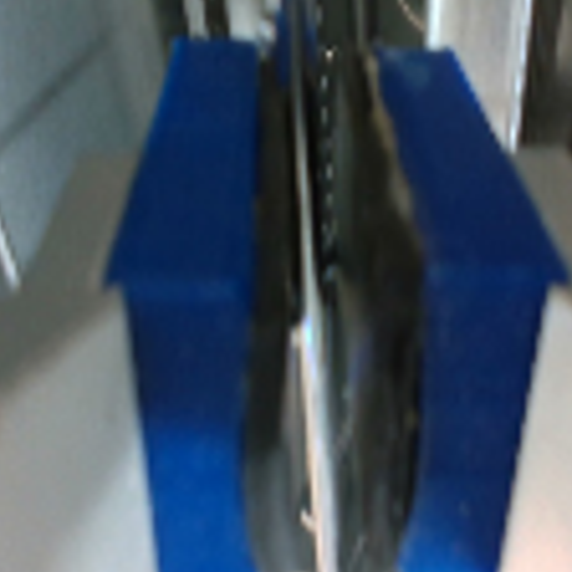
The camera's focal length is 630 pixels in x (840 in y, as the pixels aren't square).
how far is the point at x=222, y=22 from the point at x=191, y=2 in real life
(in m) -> About 0.009 meters
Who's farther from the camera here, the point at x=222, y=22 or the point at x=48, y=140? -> The point at x=222, y=22
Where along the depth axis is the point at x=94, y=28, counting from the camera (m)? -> About 0.144 meters
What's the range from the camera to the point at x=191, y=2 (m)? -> About 0.165 meters
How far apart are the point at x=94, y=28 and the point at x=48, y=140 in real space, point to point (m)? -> About 0.025 meters
